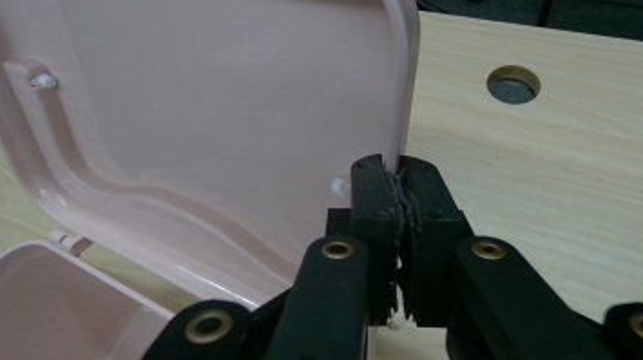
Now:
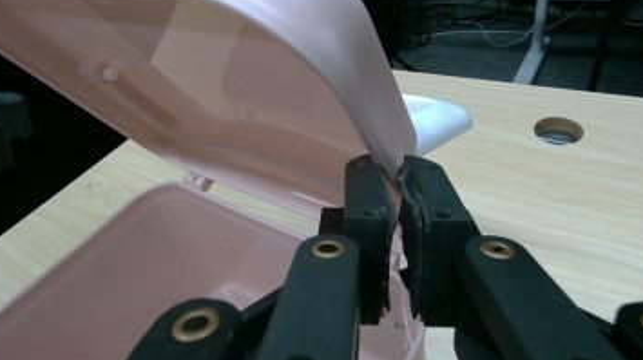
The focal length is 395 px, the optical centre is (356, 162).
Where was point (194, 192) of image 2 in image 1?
[63, 256]
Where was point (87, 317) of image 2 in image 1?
out of view
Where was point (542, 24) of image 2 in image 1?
out of view
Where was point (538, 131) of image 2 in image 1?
[491, 82]
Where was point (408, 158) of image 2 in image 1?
on the gripper
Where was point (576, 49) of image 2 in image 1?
out of view
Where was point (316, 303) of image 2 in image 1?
on the gripper
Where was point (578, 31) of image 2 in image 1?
out of view
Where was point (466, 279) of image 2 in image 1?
on the gripper
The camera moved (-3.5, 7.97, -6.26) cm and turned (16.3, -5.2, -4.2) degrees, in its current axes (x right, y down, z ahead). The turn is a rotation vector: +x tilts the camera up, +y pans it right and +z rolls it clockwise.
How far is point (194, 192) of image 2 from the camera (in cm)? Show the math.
Match in image 1: (63, 256)
Lens distortion: small
Without the rotation = (63, 256) rotated by (-16.3, 5.2, 4.2) degrees = (78, 353)
Shift in y = 353 - 192 = 161 px
Pixels from centre = 353 - 162 = 191 px
Depth = (focal length × move down - pixels from centre × move ahead) / shift = (395 × 7.97 - 191 × (-6.26)) / 161 = (3148.15 - (-1195.66)) / 161 = 4343.81 / 161 = 27.0 cm
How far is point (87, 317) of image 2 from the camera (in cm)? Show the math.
Match in image 1: out of view, so can't triangulate
Depth ≈ 25.7 cm
